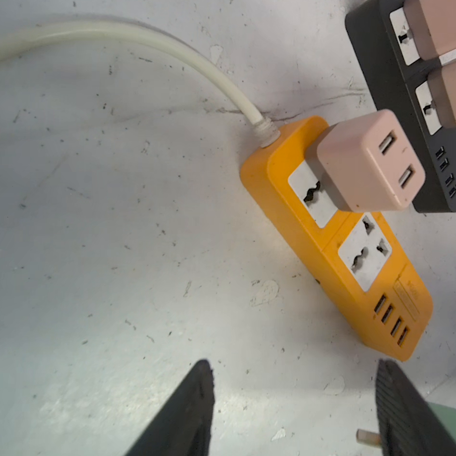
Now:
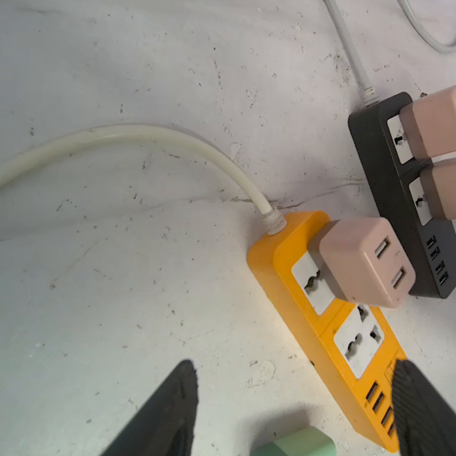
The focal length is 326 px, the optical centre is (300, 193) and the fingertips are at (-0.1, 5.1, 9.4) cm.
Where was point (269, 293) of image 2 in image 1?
[266, 209]
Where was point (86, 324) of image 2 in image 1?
[67, 246]
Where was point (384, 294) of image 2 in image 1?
[390, 194]
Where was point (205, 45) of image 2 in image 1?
out of view
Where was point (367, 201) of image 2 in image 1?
[370, 113]
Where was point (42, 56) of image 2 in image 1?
out of view
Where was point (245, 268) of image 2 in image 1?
[238, 185]
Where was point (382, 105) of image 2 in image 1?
out of view
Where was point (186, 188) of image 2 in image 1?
[163, 97]
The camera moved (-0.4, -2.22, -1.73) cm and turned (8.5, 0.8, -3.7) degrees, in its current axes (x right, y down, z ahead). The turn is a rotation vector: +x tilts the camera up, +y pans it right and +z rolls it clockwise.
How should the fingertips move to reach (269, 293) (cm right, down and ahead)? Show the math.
Match in image 1: (266, 209)
Lens distortion: small, but non-square pixels can throw off triangulation
Depth by eye ≈ 20.0 cm
Right of the camera ≈ -1.9 cm
Down from the camera ≈ 5.7 cm
From the fingertips = (right, down, depth) - fingertips = (-1.9, 5.7, 20.0) - (-0.1, 5.1, 9.4) = (-1.8, 0.6, 10.6) cm
Between the fingers? no
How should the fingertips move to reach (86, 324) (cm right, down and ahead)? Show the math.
Match in image 1: (67, 246)
Lens distortion: small, but non-square pixels can throw off triangulation
Depth by eye ≈ 15.2 cm
Right of the camera ≈ -10.0 cm
Down from the camera ≈ 5.7 cm
From the fingertips = (right, down, depth) - fingertips = (-10.0, 5.7, 15.2) - (-0.1, 5.1, 9.4) = (-9.9, 0.6, 5.8) cm
Between the fingers? no
